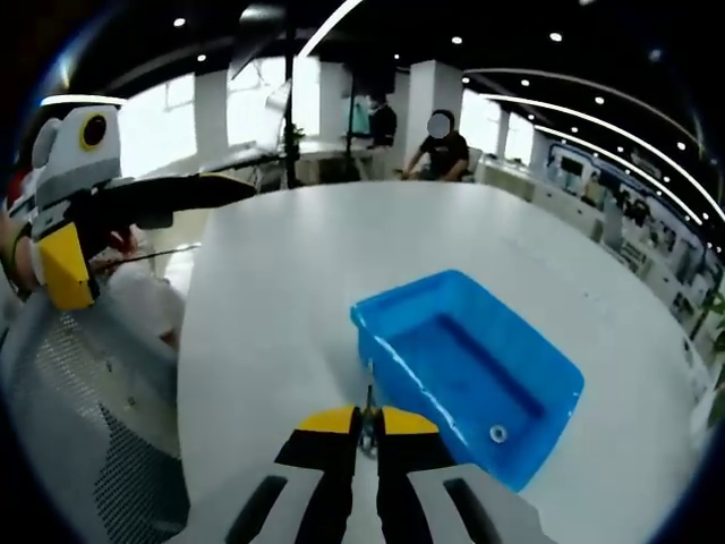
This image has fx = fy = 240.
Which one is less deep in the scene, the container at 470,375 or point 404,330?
The container at 470,375 is closest.

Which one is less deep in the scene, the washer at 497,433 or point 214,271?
The washer at 497,433 is closest.

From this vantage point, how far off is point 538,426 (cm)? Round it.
I'd estimate 14 cm.

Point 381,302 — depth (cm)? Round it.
That's 19 cm.

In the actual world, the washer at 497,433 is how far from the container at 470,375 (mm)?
That's roughly 60 mm.

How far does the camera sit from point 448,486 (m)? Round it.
It's roughly 0.05 m from the lens.

